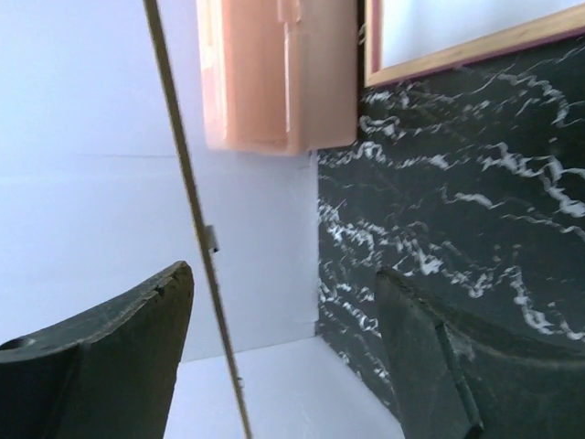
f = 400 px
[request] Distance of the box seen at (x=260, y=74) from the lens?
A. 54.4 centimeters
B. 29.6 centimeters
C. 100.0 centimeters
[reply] A. 54.4 centimeters
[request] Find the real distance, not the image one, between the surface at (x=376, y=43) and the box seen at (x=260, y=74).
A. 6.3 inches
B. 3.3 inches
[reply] A. 6.3 inches
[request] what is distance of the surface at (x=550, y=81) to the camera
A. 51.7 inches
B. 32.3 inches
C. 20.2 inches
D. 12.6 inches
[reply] D. 12.6 inches
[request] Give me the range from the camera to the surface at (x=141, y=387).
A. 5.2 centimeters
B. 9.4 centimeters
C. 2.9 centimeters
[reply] B. 9.4 centimeters
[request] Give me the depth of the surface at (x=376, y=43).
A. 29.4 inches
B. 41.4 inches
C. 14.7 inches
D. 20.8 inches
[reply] D. 20.8 inches
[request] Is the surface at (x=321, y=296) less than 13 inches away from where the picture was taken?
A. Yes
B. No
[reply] B. No
